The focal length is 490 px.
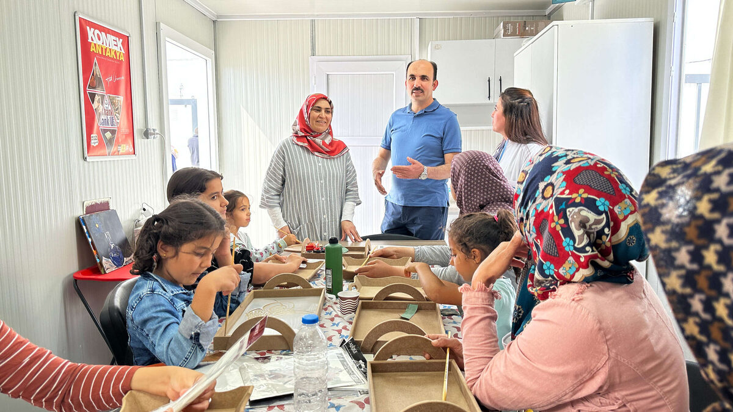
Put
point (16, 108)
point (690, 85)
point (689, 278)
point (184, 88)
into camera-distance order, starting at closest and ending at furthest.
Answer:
1. point (689, 278)
2. point (16, 108)
3. point (690, 85)
4. point (184, 88)

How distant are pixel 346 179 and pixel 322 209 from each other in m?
0.23

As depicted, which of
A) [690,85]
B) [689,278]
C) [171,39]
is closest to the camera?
[689,278]

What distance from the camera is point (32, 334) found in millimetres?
2277

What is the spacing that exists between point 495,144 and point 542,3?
1.39 m

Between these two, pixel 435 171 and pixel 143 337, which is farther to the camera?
pixel 435 171

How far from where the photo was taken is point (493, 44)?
15.0 feet

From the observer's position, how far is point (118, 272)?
257 cm

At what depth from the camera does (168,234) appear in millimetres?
1335

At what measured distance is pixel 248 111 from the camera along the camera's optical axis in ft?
16.8

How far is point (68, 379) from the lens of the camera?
3.55 feet

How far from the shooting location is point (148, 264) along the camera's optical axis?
4.44 feet

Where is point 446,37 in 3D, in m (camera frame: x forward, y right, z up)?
(4.93, 0.80, 1.70)

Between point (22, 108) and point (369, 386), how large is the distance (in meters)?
2.14

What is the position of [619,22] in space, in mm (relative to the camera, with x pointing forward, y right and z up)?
(3002, 1552, 1127)

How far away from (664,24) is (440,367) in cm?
270

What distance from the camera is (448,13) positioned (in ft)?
16.0

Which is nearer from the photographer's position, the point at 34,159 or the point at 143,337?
the point at 143,337

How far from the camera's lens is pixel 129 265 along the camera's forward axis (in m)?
2.77

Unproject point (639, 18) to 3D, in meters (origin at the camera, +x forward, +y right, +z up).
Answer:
(3.03, 1.69, 1.16)

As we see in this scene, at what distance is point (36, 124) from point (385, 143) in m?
2.04

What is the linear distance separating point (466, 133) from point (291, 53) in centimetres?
197
